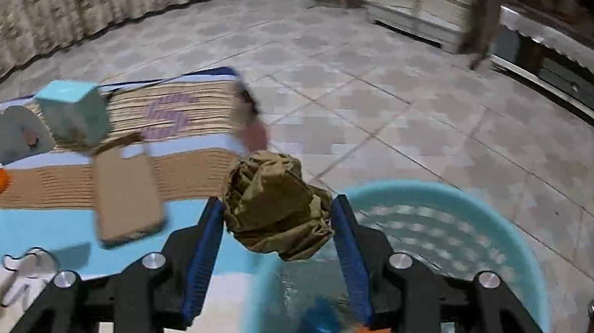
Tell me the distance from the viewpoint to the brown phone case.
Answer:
Close to 277 mm.
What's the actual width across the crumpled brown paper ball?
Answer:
Roughly 46 mm.
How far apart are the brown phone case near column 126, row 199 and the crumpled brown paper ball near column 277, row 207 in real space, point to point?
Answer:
Just about 228 mm.
